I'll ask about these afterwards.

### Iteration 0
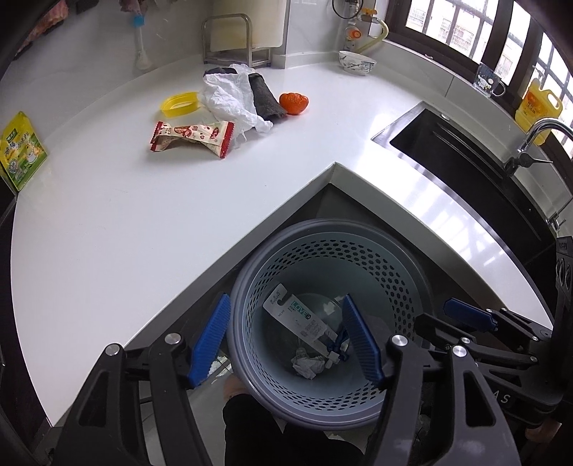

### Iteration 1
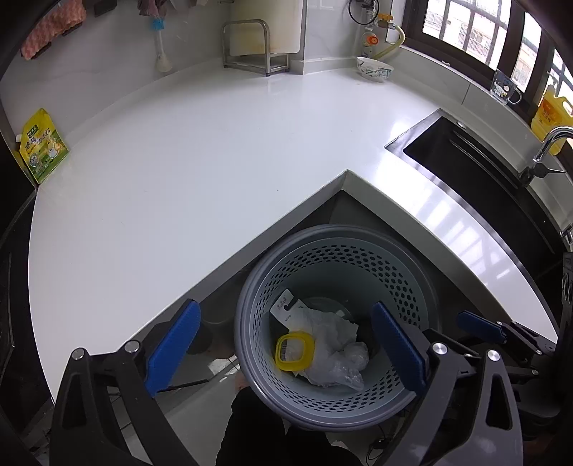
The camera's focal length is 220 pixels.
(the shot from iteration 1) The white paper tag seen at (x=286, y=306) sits 0.374 m from the camera.
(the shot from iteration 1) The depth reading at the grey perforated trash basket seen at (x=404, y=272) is 0.286 m.
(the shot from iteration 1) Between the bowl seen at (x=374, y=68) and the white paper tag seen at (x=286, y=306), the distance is 0.656 m.
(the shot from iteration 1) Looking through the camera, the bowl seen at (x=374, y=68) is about 0.443 m away.
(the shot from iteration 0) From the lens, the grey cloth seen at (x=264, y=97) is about 0.269 m away.
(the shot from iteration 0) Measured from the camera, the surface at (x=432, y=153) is 0.522 m away.
